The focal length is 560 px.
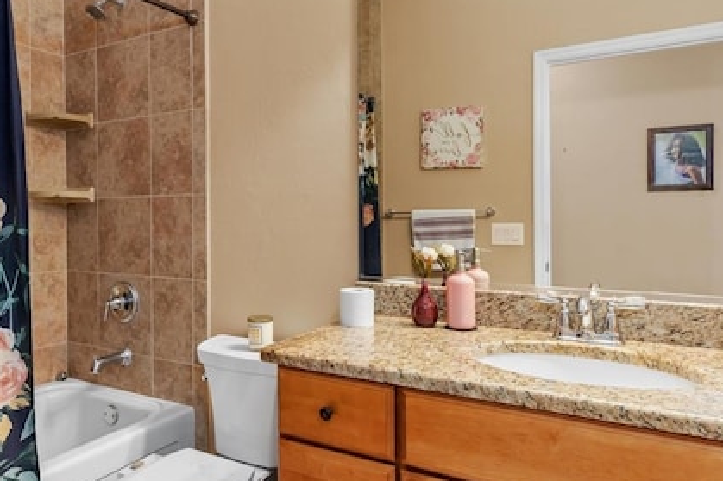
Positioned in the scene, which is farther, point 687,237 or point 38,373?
point 38,373

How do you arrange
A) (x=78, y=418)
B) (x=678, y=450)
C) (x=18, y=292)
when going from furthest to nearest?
(x=78, y=418) → (x=18, y=292) → (x=678, y=450)

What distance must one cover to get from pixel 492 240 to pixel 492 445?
0.64 metres

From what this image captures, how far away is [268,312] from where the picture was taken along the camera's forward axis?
76.3 inches

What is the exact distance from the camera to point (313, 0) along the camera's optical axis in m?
1.80

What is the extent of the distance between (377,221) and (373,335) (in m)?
0.40

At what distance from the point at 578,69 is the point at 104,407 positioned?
2054 mm

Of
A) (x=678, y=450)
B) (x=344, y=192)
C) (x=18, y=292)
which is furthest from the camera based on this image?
(x=344, y=192)

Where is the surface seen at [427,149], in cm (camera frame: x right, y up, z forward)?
(19, 27, 168)

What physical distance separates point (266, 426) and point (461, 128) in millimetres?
1051

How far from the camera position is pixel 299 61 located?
1826 mm

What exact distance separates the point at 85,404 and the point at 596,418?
6.50 feet

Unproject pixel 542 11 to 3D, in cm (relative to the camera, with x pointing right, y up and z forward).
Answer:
(47, 61, 153)

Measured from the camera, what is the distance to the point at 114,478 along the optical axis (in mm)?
1751

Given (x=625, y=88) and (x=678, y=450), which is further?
(x=625, y=88)

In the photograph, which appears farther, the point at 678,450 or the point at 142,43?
the point at 142,43

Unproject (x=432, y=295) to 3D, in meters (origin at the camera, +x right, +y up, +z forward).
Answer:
(0.19, -0.15, 1.65)

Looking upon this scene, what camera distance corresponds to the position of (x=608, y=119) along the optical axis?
148cm

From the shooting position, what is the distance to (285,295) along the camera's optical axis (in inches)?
75.0

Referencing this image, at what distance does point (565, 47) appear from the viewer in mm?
1516

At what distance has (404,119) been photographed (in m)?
1.71

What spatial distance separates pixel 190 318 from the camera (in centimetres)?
206

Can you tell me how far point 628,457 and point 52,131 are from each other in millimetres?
2350
